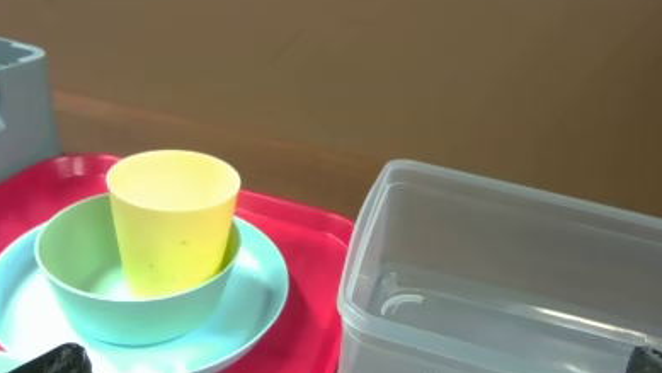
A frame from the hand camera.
camera-nearest of point (562, 97) and point (182, 290)	Point (182, 290).
camera-nearest of point (199, 234) and point (404, 169)	Point (199, 234).
camera-nearest of point (586, 106) and point (43, 261)	Point (43, 261).
point (230, 186) range from camera	336 mm.
3D distance between point (230, 186) and point (43, 261)	110 mm.
